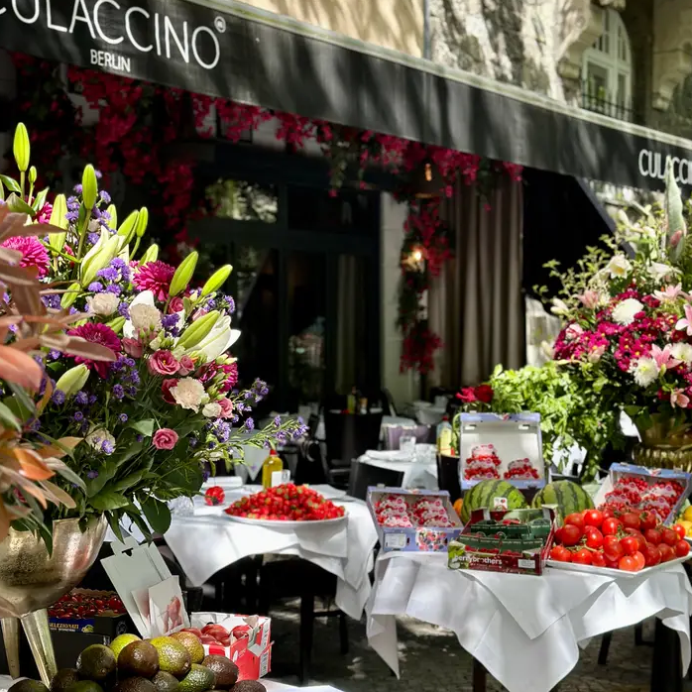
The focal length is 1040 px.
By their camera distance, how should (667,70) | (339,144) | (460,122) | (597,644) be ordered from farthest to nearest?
(667,70) > (339,144) > (597,644) > (460,122)

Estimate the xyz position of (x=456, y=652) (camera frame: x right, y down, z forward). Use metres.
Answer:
(0.53, 1.48, 5.00)

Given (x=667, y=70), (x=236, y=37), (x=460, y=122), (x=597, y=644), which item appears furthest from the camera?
(x=667, y=70)

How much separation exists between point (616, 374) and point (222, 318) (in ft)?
9.08

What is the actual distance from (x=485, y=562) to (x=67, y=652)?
1.55 metres

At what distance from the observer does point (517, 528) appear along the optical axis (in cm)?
327

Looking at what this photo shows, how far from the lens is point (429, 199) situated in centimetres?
1046

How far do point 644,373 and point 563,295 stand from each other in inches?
228

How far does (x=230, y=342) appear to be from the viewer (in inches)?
67.3

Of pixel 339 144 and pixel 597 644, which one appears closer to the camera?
pixel 597 644

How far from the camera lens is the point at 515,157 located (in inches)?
178

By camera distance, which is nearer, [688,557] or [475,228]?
[688,557]

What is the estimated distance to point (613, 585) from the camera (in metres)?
3.23

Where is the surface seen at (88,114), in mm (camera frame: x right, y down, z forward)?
(-2060, -1853, 8310)

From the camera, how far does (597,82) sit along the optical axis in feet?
28.9

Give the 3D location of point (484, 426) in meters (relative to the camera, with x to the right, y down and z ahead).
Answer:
(0.55, 0.32, 4.09)

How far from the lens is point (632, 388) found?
4.12 meters

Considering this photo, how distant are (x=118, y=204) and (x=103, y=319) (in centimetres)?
685

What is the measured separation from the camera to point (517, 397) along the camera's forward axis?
15.5 ft

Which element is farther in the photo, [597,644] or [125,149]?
[125,149]

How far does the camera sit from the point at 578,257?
345 inches

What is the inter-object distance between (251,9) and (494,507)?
73.1 inches

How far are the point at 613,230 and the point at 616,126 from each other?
353cm
